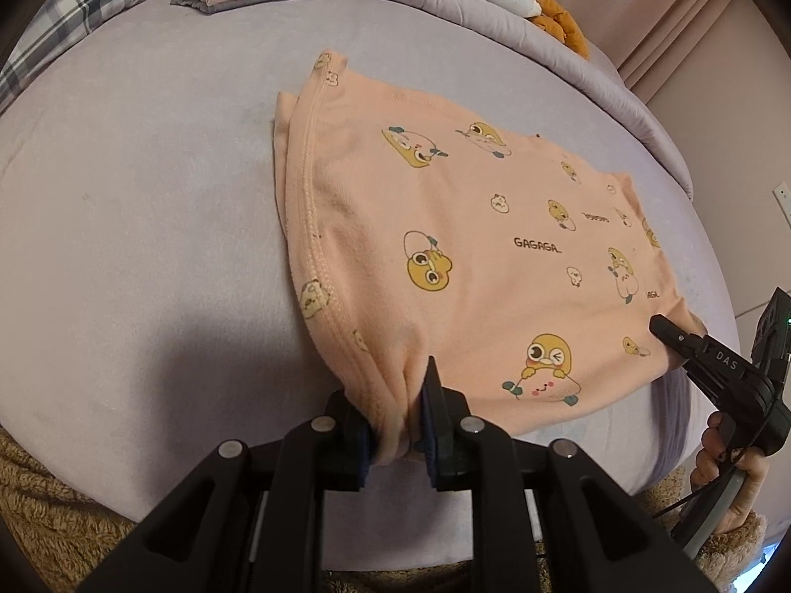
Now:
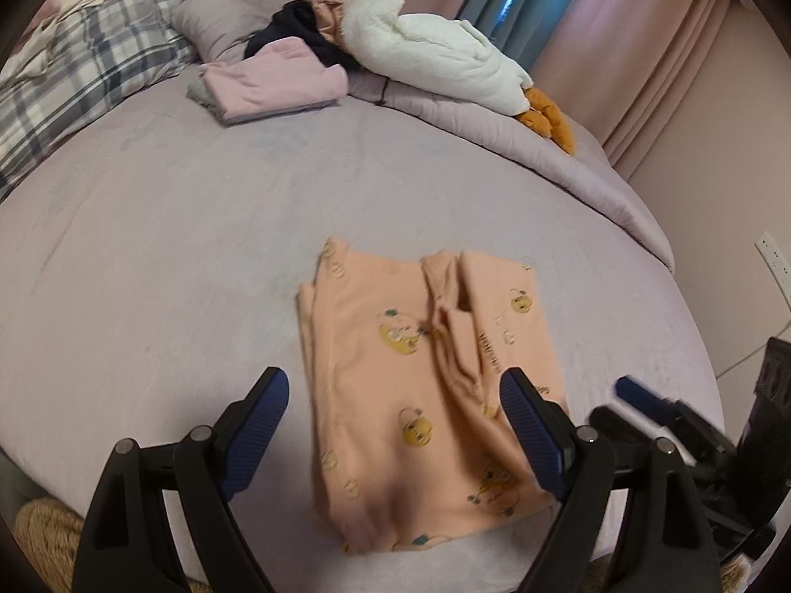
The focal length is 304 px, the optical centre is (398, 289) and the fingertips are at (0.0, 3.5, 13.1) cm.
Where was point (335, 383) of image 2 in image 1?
[317, 177]
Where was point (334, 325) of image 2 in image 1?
[320, 124]
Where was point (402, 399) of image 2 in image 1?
[412, 222]
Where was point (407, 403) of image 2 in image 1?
[417, 225]
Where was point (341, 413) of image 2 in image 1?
[327, 216]
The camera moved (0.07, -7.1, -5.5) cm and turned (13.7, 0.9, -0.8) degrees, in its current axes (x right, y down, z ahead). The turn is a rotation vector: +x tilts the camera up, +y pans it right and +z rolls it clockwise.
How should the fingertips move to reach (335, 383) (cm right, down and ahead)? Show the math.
Same point in image 1: (317, 177)
Lens distortion: small
Without the rotation = (317, 177) rotated by (-13.7, -0.9, 0.8) degrees = (318, 253)
Parallax in y = 253 - 383 = -130 px
Pixels from centre = 253 - 289 = -36 px
Depth = (focal length · move down - pixels from centre · move ahead) / parallax = (304 · (-7.1) - (-36) · (-5.5)) / (-130) = (-2158.4 - 198) / (-130) = -2356.4 / (-130) = 18.1 cm
Right of the camera ≈ -3.9 cm
Down from the camera ≈ 5.9 cm
From the fingertips = (right, down, depth) - fingertips = (-3.9, 5.9, 18.1) - (0.0, 3.5, 13.1) = (-3.9, 2.4, 5.0) cm
Between the fingers? no
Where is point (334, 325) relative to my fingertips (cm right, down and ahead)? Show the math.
Same point in image 1: (320, 124)
Lens distortion: too large to triangulate
Depth ≈ 21.4 cm
Right of the camera = (x - centre x) · depth / focal length = (334 - 398) · 21.4 / 304 = -4.5 cm
Down from the camera = (y - centre y) · depth / focal length = (325 - 289) · 21.4 / 304 = 2.5 cm
From the fingertips = (right, down, depth) - fingertips = (-4.5, 2.5, 21.4) - (0.0, 3.5, 13.1) = (-4.5, -1.0, 8.3) cm
Between the fingers? no
